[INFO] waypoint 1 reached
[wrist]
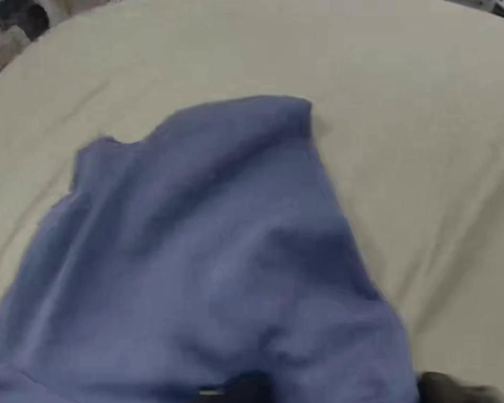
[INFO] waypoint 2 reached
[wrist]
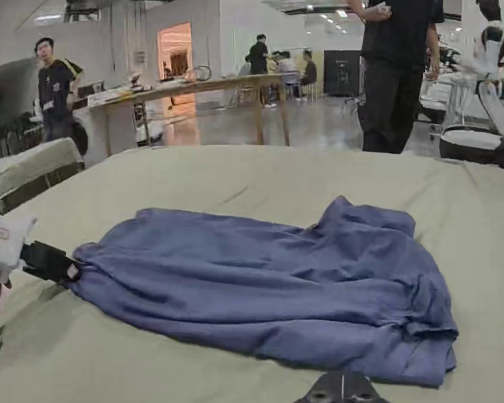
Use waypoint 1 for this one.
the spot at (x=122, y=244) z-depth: 14.4 cm
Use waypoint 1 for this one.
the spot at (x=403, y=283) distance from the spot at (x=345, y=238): 3.1 cm
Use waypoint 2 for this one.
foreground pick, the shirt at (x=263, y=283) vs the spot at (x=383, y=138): the shirt at (x=263, y=283)
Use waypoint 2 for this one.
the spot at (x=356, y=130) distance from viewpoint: 374.5 cm
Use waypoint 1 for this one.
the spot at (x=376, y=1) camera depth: 39.0 cm
